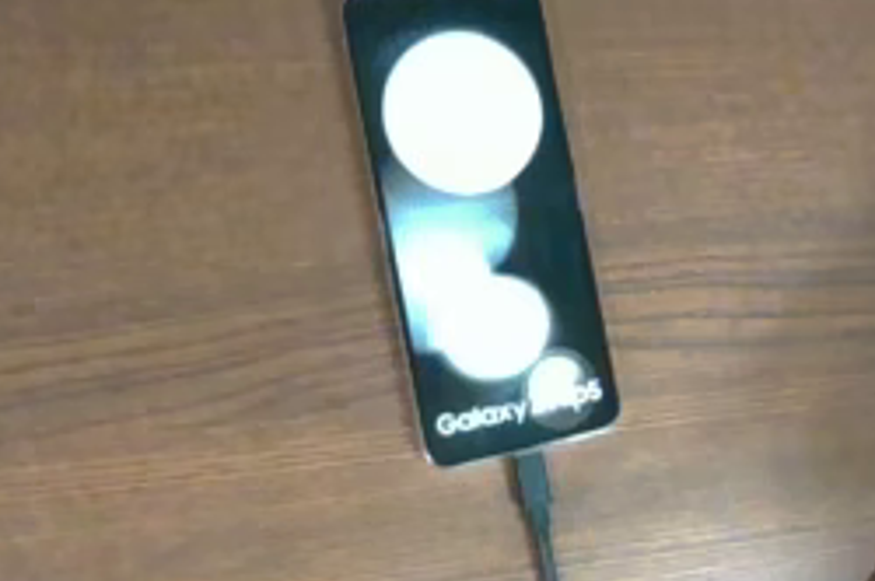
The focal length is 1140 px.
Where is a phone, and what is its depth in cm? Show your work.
Position in the image: (470, 162)
Edge pixels: (384, 231), (577, 194)
Size in the image = √((577 - 384)² + (231 - 194)²) = 197 px
Physical size ≈ 7.0 cm
Depth = focal length · physical size / size in the image = 1140 · 7.0 / 197 = 40.5 cm
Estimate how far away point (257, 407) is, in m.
0.377
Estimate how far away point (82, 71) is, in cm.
37.4
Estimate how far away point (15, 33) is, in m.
0.370
